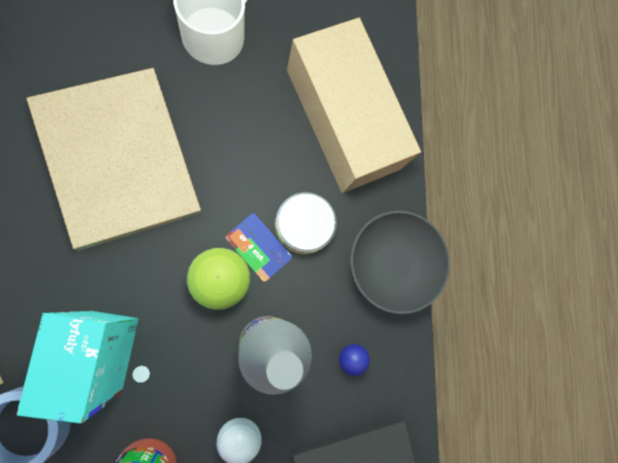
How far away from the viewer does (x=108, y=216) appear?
690 millimetres

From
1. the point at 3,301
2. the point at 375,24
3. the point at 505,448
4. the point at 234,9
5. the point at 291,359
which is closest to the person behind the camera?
the point at 291,359

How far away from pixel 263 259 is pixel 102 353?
0.842 ft

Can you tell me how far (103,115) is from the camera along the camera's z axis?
0.707 meters

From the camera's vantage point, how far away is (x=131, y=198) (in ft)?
2.286

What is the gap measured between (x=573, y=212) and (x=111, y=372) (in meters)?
1.374

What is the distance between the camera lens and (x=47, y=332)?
52.0 cm

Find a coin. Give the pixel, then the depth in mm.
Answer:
(141, 374), 688 mm

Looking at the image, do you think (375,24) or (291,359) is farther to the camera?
(375,24)

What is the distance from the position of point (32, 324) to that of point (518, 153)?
1.325m

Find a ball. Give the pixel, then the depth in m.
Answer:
(354, 359), 0.687 m

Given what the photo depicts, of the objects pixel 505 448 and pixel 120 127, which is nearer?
pixel 120 127

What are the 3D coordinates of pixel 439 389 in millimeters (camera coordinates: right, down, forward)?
(354, 430, 1364)

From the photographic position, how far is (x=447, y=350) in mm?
1382

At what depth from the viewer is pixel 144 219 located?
695mm

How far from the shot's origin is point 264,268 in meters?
0.729

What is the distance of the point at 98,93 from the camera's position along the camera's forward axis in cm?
71.1

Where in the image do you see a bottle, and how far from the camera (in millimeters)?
(281,362), 421 millimeters

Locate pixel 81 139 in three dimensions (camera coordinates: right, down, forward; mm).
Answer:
(-303, -124, 699)

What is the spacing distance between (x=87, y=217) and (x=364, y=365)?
0.417 metres
